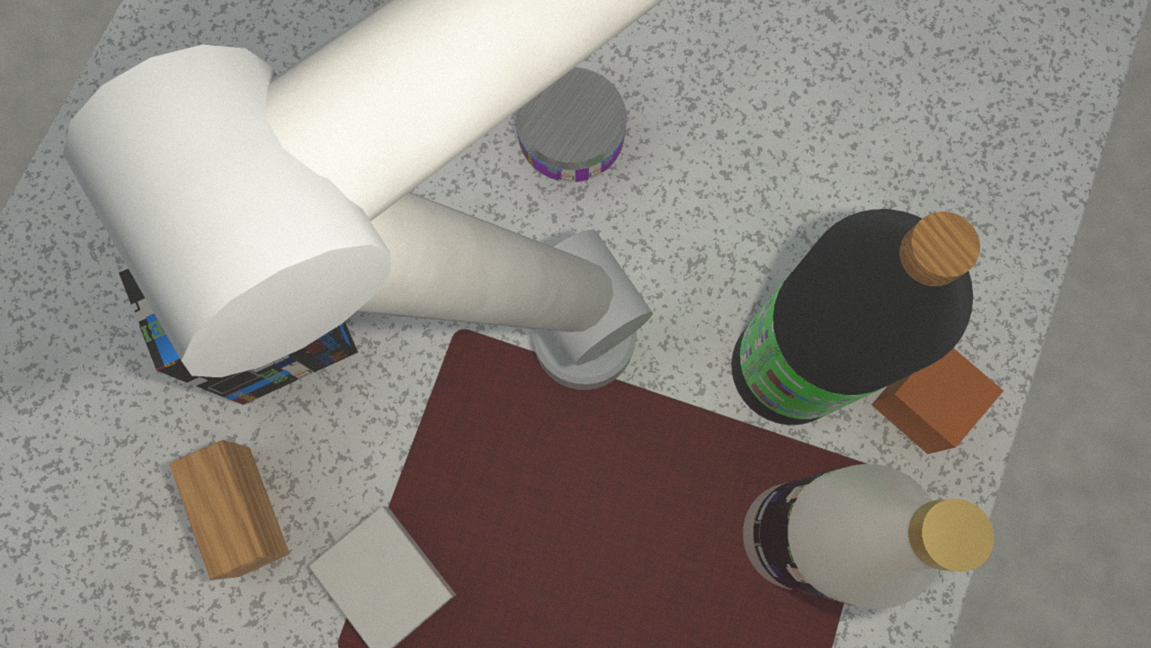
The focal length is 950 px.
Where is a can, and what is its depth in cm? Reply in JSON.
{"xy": [573, 127], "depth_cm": 72.5}
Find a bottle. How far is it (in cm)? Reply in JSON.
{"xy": [862, 535], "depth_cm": 46.8}
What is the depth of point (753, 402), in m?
0.695
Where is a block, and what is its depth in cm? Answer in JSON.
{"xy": [939, 402], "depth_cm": 66.1}
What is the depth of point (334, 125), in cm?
23.6
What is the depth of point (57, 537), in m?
0.693
